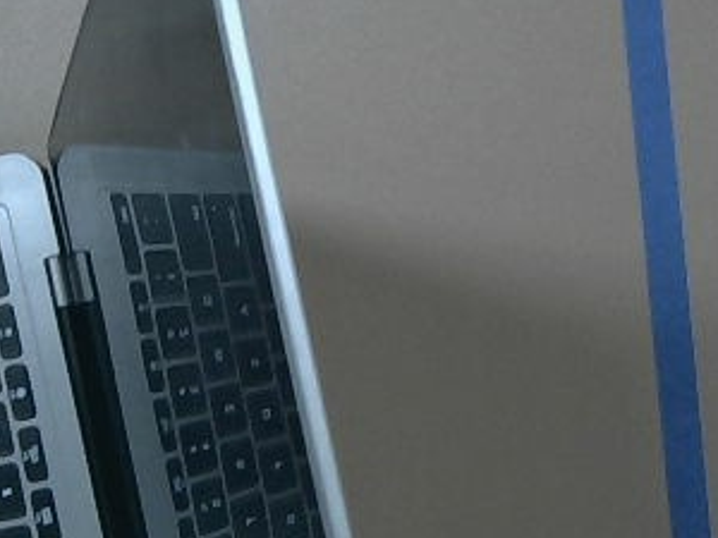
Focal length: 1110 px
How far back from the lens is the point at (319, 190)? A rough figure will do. about 33 centimeters
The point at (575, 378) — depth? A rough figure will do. about 31 centimeters
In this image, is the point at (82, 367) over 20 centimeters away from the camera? yes
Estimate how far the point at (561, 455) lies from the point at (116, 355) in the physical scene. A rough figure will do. about 13 centimeters
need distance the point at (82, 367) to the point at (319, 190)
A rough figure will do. about 9 centimeters
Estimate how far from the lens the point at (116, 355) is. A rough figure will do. about 32 centimeters
